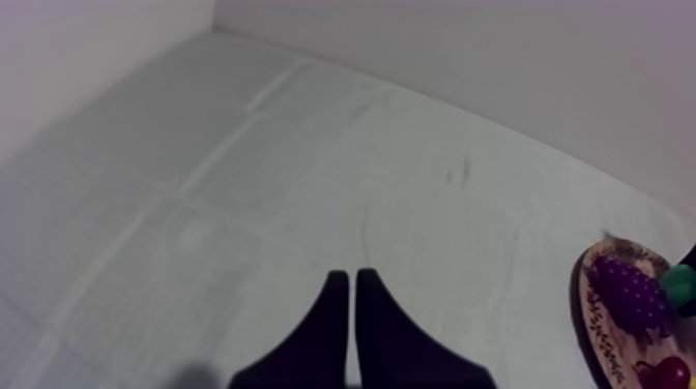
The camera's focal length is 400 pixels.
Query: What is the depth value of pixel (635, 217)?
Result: 557 mm
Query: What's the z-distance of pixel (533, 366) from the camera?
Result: 313 mm
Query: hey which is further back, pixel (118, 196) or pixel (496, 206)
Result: pixel (496, 206)
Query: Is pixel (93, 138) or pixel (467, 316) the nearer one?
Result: pixel (467, 316)
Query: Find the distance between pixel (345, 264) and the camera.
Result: 364 mm
